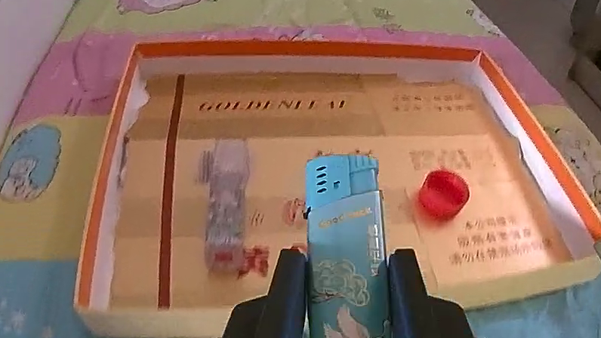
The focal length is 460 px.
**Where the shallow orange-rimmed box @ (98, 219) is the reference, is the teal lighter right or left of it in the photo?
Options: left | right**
right

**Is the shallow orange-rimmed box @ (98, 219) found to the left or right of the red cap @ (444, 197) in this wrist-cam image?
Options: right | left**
left

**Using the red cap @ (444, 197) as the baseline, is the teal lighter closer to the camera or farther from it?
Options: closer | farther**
closer

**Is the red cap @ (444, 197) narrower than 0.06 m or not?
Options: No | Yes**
Yes

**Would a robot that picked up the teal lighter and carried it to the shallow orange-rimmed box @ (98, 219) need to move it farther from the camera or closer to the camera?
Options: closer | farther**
farther

